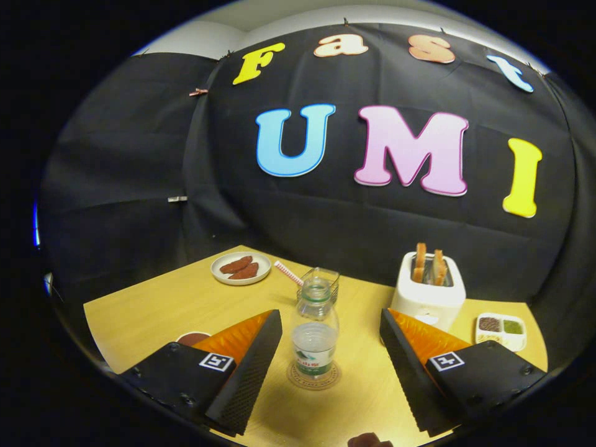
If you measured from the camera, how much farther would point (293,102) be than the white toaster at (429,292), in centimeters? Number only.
40.1

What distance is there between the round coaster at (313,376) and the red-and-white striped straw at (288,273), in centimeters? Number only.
23.1

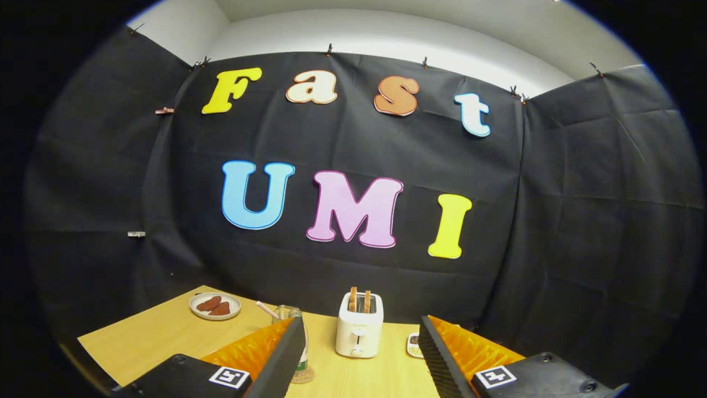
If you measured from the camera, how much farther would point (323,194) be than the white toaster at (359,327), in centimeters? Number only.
39.8

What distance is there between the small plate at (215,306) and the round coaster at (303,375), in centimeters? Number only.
47.9

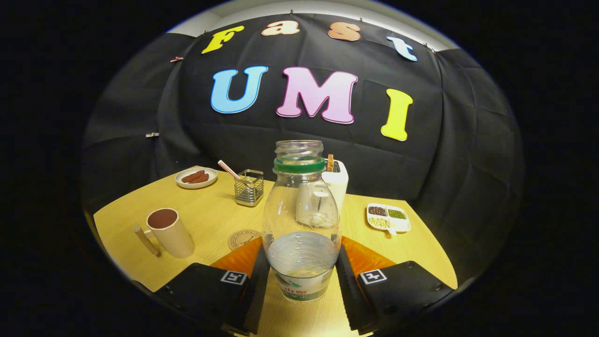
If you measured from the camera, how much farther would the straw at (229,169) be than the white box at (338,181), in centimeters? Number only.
7.5

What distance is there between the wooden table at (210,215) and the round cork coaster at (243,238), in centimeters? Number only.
15.4

